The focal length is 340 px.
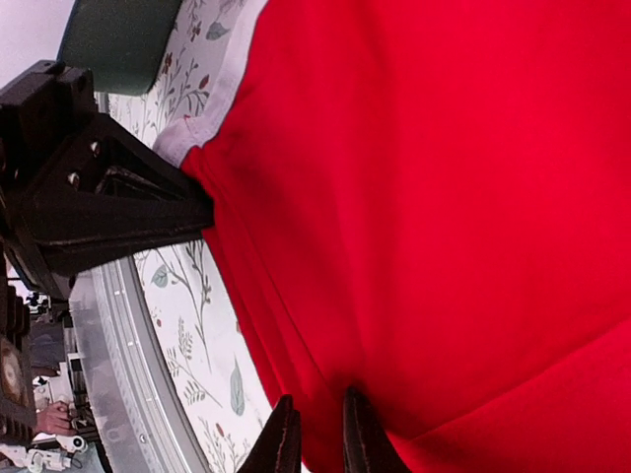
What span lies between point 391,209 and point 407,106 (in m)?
0.027

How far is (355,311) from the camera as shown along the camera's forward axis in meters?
0.092

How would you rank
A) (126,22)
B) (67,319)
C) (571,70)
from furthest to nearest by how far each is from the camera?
(67,319) > (126,22) > (571,70)

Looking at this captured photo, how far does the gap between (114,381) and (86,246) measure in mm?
305

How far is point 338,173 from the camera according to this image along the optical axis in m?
0.094

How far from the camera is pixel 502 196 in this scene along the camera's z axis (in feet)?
0.217

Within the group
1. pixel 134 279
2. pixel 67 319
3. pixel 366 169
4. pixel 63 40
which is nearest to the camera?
pixel 366 169

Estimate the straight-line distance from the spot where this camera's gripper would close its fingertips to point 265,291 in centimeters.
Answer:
4.5

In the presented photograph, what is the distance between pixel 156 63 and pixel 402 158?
234 millimetres

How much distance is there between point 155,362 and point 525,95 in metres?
0.280

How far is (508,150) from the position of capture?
0.065 metres

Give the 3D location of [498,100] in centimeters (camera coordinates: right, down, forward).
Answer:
(4.2, -3.1, 6.6)

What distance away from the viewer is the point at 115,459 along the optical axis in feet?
1.387

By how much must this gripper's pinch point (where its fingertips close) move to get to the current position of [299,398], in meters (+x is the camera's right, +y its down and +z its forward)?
(-0.007, 0.003, 0.011)

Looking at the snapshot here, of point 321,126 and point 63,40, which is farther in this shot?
point 63,40

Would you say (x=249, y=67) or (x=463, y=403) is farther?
(x=249, y=67)

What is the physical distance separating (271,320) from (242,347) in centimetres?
3.2

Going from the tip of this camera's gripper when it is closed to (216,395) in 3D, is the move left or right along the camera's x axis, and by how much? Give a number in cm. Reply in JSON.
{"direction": "left", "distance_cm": 5.3}

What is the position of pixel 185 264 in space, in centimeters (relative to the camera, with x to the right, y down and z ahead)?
(-7.2, 1.7, 17.4)

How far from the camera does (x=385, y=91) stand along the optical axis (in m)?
0.085

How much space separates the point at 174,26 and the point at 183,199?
0.182 metres

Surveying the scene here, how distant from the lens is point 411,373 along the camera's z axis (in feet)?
0.261

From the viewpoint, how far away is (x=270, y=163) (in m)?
0.120

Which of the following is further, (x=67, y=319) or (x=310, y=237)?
(x=67, y=319)

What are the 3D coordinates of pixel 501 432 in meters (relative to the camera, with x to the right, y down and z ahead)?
(0.044, 0.047, 0.062)

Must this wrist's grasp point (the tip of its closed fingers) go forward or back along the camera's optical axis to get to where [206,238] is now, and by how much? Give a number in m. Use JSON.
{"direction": "forward", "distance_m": 0.046}

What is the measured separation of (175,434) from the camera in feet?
0.666
